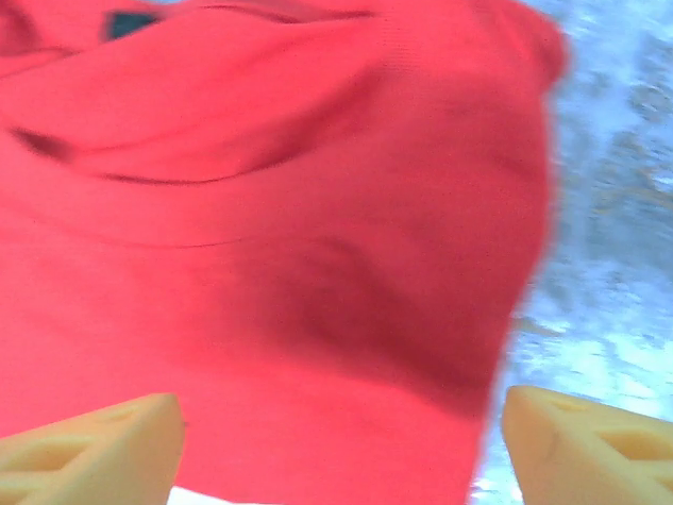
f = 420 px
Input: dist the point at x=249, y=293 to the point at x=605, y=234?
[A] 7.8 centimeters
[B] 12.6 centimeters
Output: [B]
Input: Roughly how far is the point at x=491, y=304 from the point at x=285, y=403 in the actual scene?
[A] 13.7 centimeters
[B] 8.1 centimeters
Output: [B]
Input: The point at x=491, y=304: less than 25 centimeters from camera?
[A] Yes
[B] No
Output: [A]
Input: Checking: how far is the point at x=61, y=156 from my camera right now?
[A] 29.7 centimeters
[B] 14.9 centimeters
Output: [B]
